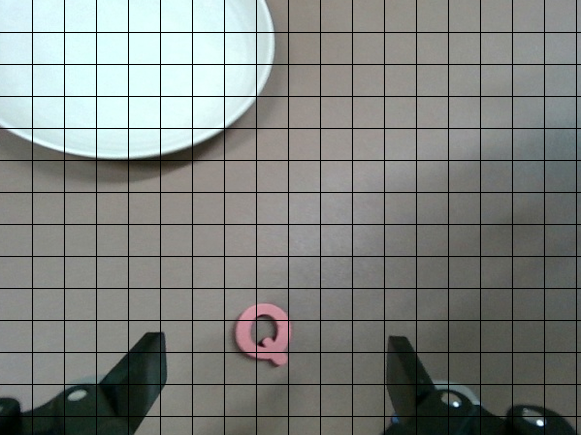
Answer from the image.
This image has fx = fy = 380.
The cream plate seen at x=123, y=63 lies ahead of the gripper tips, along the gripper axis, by 4.3 inches.
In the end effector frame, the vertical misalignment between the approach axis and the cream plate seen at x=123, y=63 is 6.2 inches up.
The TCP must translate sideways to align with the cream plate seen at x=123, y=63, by 4.5 inches left.
